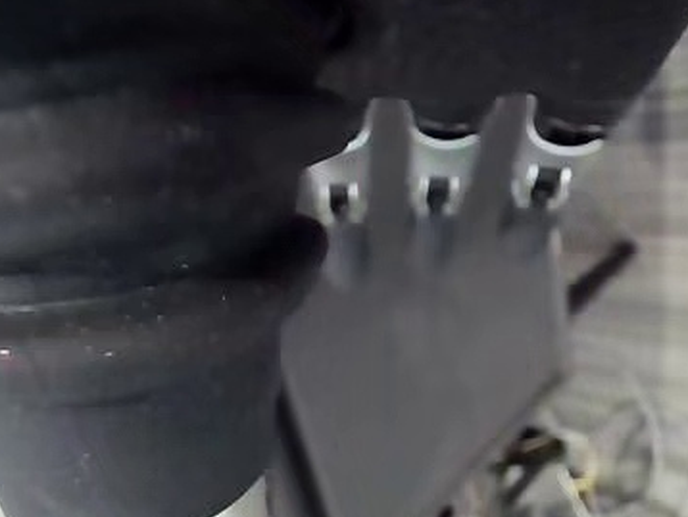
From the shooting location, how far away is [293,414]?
32.8 cm

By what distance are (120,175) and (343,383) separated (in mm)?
316

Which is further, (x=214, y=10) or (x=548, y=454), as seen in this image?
(x=548, y=454)

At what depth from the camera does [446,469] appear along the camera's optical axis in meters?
0.44

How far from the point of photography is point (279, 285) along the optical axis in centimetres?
6.4

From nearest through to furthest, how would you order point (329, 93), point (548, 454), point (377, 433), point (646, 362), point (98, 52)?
point (98, 52)
point (329, 93)
point (377, 433)
point (646, 362)
point (548, 454)

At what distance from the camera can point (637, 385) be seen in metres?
0.79

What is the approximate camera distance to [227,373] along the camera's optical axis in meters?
0.06

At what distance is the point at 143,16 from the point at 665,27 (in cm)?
6.6

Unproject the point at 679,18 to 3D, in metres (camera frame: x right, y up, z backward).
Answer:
(0.043, 0.031, -0.074)

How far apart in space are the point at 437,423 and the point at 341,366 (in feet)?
0.39

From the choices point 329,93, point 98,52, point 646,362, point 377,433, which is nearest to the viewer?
point 98,52

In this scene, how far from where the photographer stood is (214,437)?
0.207 ft

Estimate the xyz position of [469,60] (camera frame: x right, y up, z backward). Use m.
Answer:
(0.016, 0.025, -0.075)

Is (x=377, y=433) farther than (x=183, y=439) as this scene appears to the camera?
Yes

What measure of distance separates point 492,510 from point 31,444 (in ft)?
4.09

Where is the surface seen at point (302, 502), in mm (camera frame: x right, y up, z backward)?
(-25, -147, -340)

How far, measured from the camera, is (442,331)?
41.2cm

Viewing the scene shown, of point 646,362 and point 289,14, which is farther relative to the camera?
point 646,362

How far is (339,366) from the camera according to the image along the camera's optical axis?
0.35 m

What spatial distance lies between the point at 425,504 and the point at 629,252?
1.453ft

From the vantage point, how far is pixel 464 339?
43.1 cm

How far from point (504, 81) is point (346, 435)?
0.31 meters
